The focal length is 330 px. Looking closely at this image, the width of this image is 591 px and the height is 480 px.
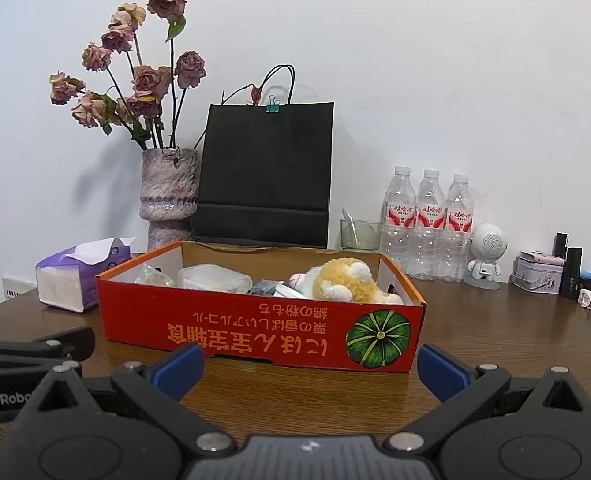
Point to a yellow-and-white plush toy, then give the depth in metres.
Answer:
(346, 283), 0.308 metres

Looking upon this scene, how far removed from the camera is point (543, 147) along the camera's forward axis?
59.6cm

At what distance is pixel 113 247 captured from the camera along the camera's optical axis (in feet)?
1.393

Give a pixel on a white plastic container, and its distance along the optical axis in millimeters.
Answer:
(213,279), 393 millimeters

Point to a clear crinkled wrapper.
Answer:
[151,277]

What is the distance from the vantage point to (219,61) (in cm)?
69.0

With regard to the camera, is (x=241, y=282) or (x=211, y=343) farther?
(x=241, y=282)

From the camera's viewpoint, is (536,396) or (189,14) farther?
(189,14)

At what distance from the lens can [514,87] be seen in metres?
0.589

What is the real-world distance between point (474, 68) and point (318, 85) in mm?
367

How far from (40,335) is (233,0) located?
0.819 metres

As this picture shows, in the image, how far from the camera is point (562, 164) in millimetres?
591

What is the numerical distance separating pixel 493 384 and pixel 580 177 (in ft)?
2.839

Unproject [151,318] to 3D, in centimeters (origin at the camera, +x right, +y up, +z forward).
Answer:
(-14.2, -7.4, 29.4)

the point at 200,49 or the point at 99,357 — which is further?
the point at 200,49

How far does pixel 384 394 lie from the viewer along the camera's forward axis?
0.250 metres

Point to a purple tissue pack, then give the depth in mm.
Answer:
(80, 277), 362 mm

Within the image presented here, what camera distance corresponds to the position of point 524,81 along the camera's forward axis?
58.0 centimetres

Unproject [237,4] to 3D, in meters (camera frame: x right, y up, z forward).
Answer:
(-0.152, 0.596, 0.660)

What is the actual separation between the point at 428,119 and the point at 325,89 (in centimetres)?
23.3

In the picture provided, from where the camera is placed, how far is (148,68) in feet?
1.620

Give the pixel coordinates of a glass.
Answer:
(359, 235)
